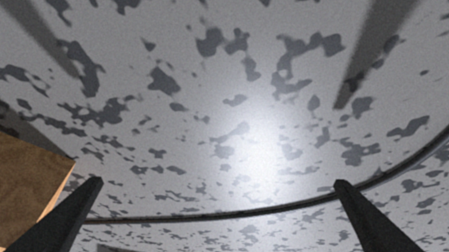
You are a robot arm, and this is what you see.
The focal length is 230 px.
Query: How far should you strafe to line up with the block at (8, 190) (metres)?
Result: left by 0.099m
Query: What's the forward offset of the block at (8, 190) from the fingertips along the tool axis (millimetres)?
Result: about 5mm
